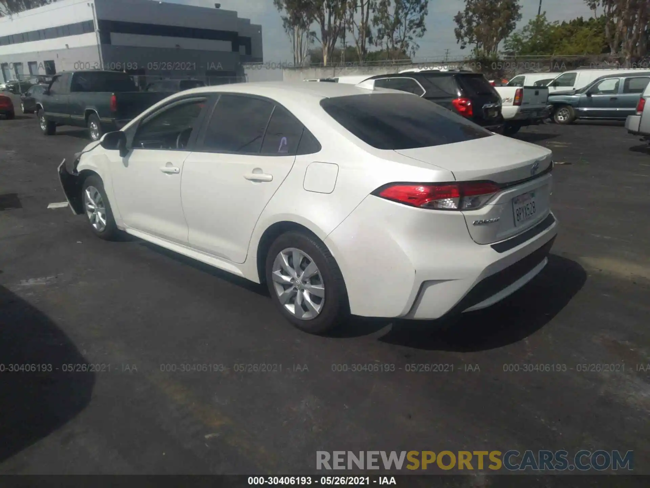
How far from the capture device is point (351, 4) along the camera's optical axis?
43688 mm

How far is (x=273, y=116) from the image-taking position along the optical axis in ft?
12.1

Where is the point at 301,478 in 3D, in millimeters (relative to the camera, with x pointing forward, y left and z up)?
(2396, 111, -1087)

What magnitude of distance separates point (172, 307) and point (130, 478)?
1.79m

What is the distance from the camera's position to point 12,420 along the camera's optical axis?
2738 millimetres

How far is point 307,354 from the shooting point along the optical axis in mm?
3352

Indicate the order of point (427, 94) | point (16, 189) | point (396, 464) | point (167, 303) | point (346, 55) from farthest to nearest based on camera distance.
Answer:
1. point (346, 55)
2. point (427, 94)
3. point (16, 189)
4. point (167, 303)
5. point (396, 464)

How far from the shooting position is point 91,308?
4.05m

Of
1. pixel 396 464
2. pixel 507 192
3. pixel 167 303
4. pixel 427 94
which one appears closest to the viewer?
pixel 396 464

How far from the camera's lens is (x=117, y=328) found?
373 cm

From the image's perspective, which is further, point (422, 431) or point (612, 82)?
point (612, 82)

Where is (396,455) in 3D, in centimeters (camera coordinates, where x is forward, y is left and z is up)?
(250, -35, -103)

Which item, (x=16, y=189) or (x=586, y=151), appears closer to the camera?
(x=16, y=189)

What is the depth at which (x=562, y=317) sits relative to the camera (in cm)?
380

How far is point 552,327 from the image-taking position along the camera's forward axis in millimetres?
3670

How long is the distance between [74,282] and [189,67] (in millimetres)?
59040

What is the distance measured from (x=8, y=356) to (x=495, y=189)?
10.7ft

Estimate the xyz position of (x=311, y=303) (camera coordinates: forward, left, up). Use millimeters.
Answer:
(3459, 87, -396)

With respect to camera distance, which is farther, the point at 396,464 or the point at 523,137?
the point at 523,137

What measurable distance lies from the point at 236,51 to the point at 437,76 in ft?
197

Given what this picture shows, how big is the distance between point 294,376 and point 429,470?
1.01m

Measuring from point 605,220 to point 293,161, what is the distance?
4.54 m

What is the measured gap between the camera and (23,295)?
4.29 m
